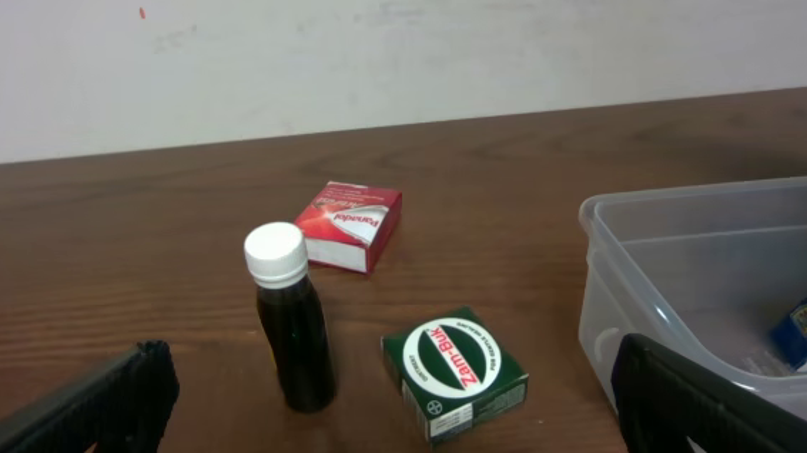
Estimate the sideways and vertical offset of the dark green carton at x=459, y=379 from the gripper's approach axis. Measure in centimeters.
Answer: right: 4.2 cm / down: 12.7 cm
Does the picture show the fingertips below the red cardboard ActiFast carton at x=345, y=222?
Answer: yes
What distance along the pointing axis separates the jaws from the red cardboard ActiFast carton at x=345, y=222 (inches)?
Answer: 10.0 in
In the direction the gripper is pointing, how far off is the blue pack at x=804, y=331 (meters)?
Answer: 0.130 m
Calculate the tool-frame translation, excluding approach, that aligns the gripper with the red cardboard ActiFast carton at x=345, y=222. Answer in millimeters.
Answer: left: 30 mm / down: 110 mm
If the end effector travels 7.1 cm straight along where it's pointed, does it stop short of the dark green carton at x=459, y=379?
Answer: yes
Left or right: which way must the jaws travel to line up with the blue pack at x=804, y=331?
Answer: right
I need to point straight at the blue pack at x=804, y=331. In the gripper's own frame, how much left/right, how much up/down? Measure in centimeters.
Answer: right: 23.9 cm / down: 11.0 cm
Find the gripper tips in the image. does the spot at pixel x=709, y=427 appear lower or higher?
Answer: lower
